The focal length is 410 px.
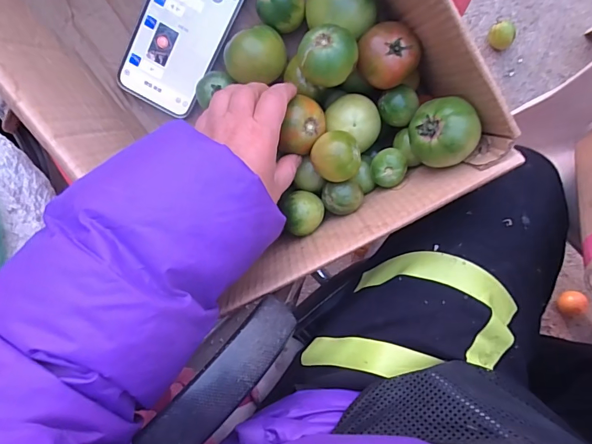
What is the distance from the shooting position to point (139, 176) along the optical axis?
10.21 inches

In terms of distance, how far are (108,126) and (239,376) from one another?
263 millimetres

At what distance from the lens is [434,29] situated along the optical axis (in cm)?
31.4

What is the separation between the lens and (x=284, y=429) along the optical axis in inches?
12.65

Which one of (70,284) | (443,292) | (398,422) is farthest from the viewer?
(443,292)

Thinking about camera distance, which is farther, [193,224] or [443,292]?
[443,292]

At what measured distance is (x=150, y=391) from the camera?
0.868ft

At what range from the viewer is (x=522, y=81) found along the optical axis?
84.5 cm

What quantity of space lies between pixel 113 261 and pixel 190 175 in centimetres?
7.0

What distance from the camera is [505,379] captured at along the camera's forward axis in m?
0.348

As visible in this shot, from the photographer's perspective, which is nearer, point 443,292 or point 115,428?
point 115,428

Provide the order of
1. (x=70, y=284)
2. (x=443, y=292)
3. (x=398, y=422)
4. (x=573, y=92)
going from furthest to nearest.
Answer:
(x=573, y=92) > (x=443, y=292) > (x=398, y=422) > (x=70, y=284)

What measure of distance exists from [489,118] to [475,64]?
0.047 metres

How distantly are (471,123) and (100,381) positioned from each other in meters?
0.316

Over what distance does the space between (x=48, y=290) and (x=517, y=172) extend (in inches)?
16.20

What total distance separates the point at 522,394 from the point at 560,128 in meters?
0.296

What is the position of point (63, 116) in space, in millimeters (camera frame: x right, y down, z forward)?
(-189, -86, 331)

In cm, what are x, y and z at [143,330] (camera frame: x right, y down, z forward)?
(-9.1, 6.5, 24.4)

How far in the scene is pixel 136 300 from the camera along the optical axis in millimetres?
241

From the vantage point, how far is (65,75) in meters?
0.376

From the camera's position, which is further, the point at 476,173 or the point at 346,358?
the point at 346,358

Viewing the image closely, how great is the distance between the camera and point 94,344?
235 mm

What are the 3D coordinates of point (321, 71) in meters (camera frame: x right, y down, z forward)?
(0.021, -0.127, 0.341)
